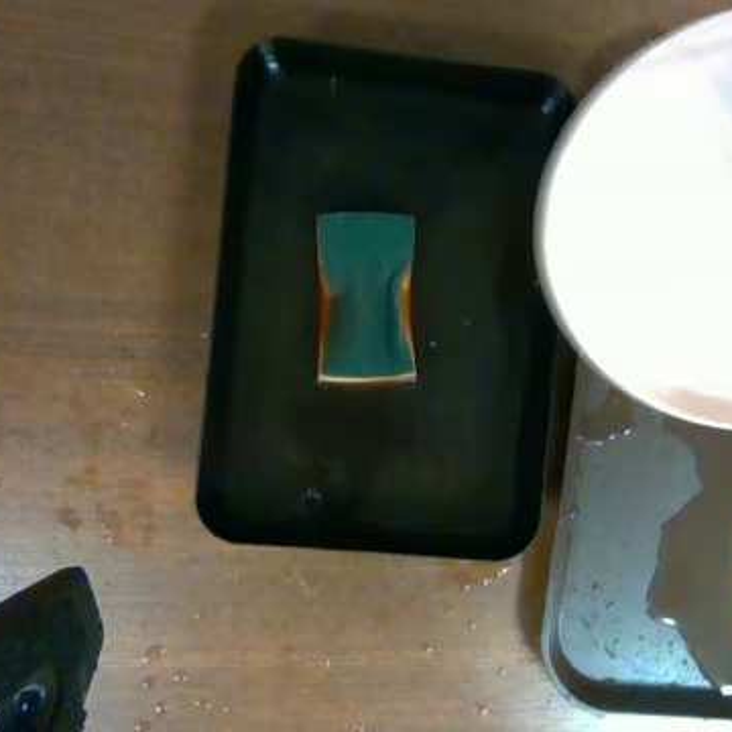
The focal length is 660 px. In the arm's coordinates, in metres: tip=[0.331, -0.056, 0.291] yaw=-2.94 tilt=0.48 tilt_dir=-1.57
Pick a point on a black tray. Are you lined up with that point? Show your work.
Black tray: at (397, 468)
Going straight down, the gripper lands at: (377, 427)
Error right in the picture ≈ 0.012 m
Error up in the picture ≈ -0.025 m
Picture right, in the arm's axes = (cos(yaw), sin(yaw)) = (cos(-2.94), sin(-2.94)) = (-0.980, -0.200)
Picture up, in the arm's axes = (-sin(yaw), cos(yaw)) = (0.200, -0.980)
Move = error right · picture right + error up · picture up = 0.012 · (-0.980, -0.200) + (-0.025) · (0.200, -0.980) = (-0.017, 0.022) m
New position = tip + move = (0.331, -0.056) + (-0.017, 0.022) = (0.314, -0.034) m
Distance to move = √((-0.017)² + 0.022²) = 0.028 m
Lined up (within 0.02 m)? 0.028 ≥ 0.02, so no
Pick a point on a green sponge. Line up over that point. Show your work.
Green sponge: at (367, 240)
Going straight down, the gripper lands at: (377, 427)
Error right in the picture ≈ -0.008 m
Error up in the picture ≈ 0.106 m
Picture right, in the arm's axes = (cos(yaw), sin(yaw)) = (cos(-2.94), sin(-2.94)) = (-0.980, -0.200)
Picture up, in the arm's axes = (-sin(yaw), cos(yaw)) = (0.200, -0.980)
Move = error right · picture right + error up · picture up = -0.008 · (-0.980, -0.200) + 0.106 · (0.200, -0.980) = (0.029, -0.102) m
New position = tip + move = (0.331, -0.056) + (0.029, -0.102) = (0.360, -0.158) m
Distance to move = √(0.029² + (-0.102)²) = 0.106 m
Lined up to begin with (within 0.02 m)? 0.106 ≥ 0.02, so no
